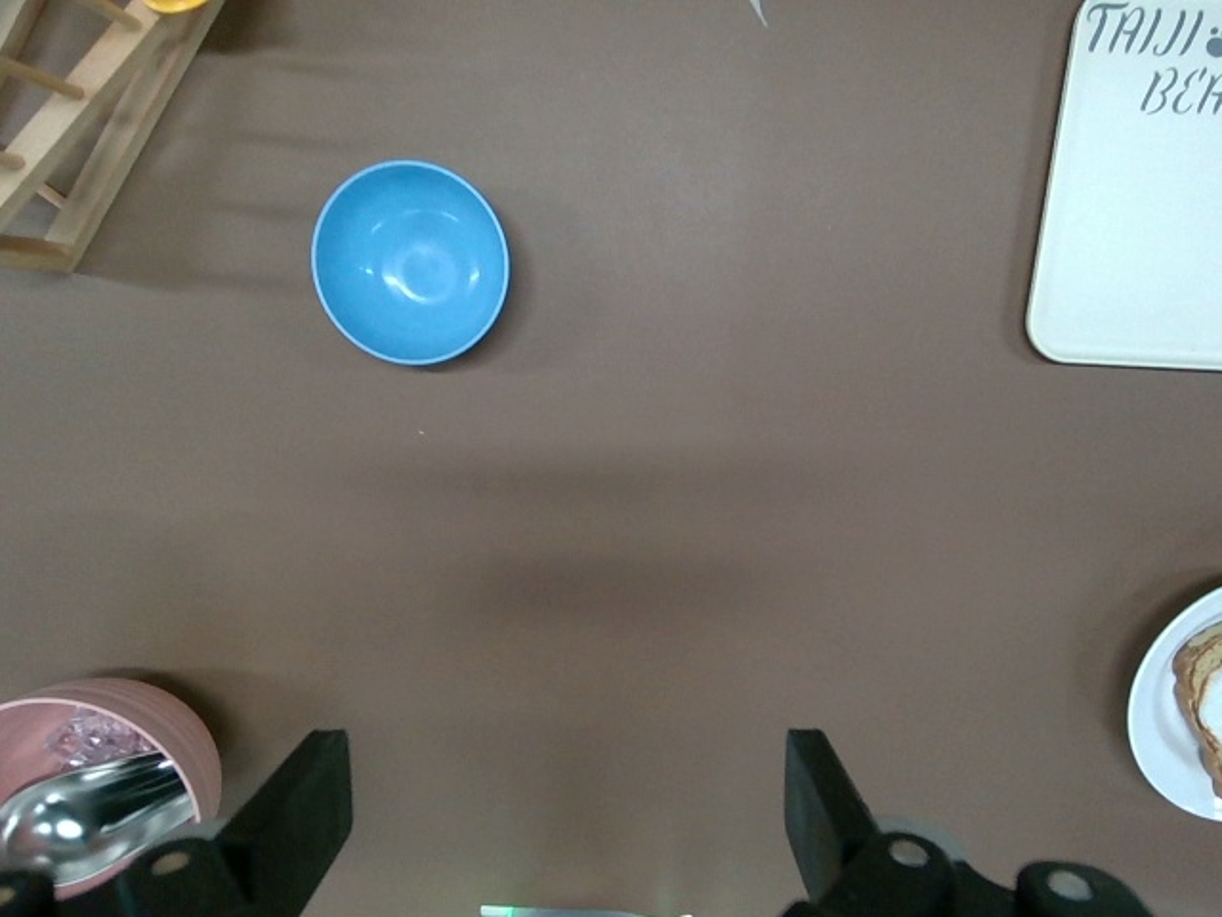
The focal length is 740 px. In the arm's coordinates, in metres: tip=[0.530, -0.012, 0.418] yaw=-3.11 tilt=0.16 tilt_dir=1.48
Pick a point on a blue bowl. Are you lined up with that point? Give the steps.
Blue bowl: pixel (409, 256)
Spot straight below the gripper: (613, 416)
Gap right in the picture ~ -0.144 m
Gap up in the picture ~ 0.122 m
Picture right, in the arm's axes = (cos(yaw), sin(yaw)) = (cos(-3.11), sin(-3.11)) = (-1.000, -0.032)
Picture up, in the arm's axes = (-sin(yaw), cos(yaw)) = (0.032, -1.000)
Move = gap right * picture right + gap up * picture up = -0.144 * (-1.000, -0.032) + 0.122 * (0.032, -1.000) = (0.148, -0.117) m
Goal = tip + move = (0.530, -0.012) + (0.148, -0.117) = (0.678, -0.129) m
Length of the move = sqrt(0.148**2 + (-0.117)**2) = 0.189 m
Lined up (within 0.02 m)? 0.189 >= 0.02, so no
